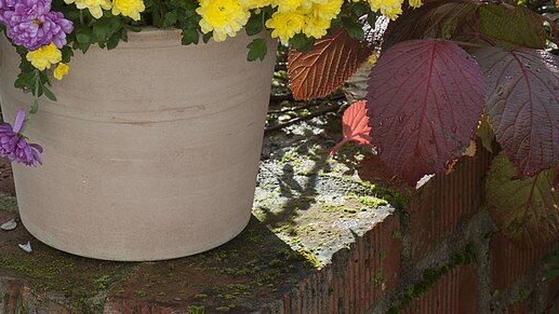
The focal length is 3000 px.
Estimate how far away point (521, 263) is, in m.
2.413
